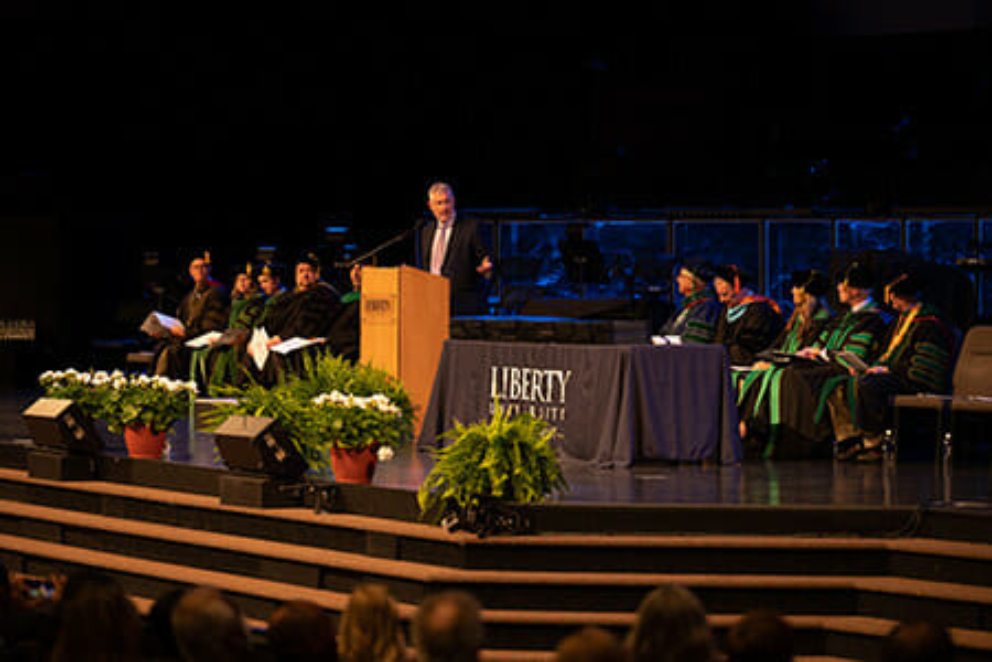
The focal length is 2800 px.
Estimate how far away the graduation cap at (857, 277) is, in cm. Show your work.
Opposite edges: (840, 278), (874, 278)
True size: about 21.0 cm
Size in the image = 874 - 840 = 34 px
Distance from the camera = focal length * true size / size in the image = 2800 * 21.0 / 34 = 1729.4 cm
